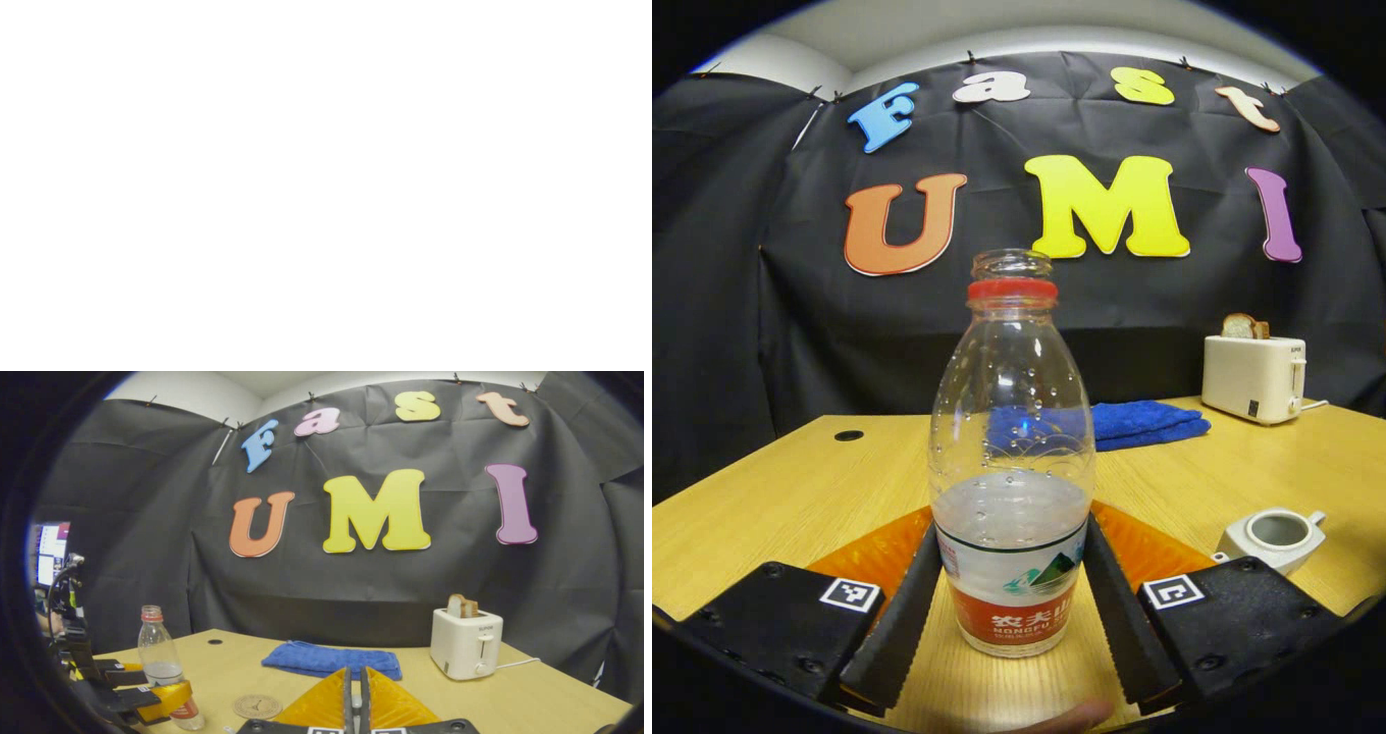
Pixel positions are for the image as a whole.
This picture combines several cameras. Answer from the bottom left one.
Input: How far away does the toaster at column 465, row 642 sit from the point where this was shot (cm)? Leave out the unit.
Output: 33.8
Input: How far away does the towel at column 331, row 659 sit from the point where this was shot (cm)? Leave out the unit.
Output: 51.3
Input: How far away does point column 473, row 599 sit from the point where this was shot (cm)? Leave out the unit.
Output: 52.8
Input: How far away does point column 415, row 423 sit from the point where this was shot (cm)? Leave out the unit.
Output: 72.5
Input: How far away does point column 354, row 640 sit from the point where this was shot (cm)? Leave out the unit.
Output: 66.8
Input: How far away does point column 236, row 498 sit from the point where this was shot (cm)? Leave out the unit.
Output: 105.8
